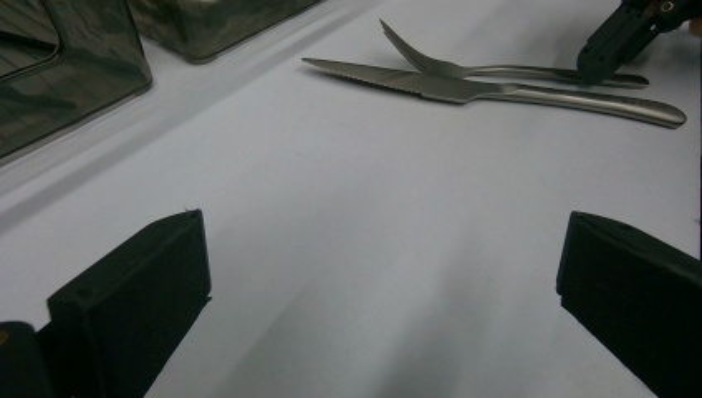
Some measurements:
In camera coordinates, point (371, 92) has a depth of 209 millimeters.
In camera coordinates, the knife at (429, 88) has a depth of 208 millimeters.
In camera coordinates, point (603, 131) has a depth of 210 millimeters.
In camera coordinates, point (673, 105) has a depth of 235 millimeters.
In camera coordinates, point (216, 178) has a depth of 158 millimeters.
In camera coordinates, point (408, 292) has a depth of 136 millimeters.
